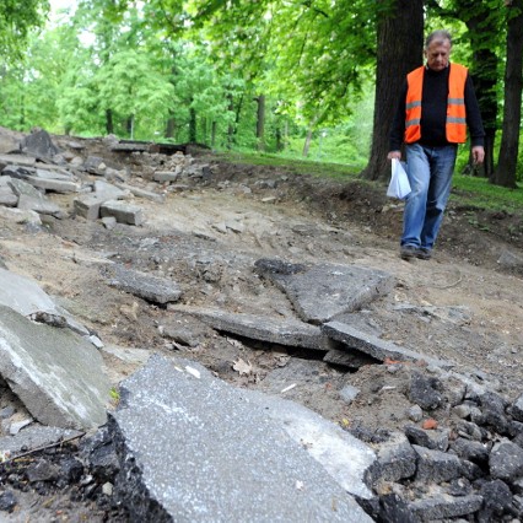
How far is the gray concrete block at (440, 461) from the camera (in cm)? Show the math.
Opposite edges: (416, 466), (462, 466)
Physical size ≈ 18.4 cm
Apparent size = 462 − 416 = 46 px
Focal length ≈ 510 px
Distance = focal length × physical size / apparent size = 510 × 18.4 / 46 = 204.0 cm
